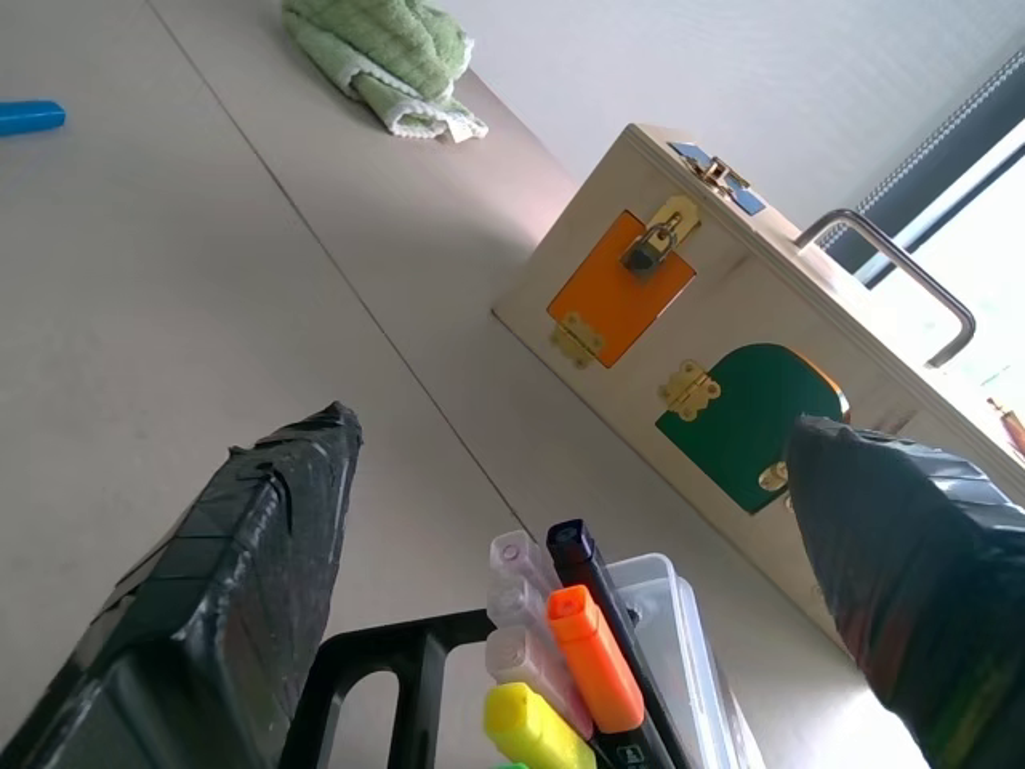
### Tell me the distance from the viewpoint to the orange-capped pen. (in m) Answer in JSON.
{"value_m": 0.104}

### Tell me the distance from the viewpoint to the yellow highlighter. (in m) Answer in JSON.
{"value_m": 0.096}

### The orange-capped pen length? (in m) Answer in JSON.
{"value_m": 0.027}

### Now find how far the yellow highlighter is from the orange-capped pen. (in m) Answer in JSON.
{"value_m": 0.016}

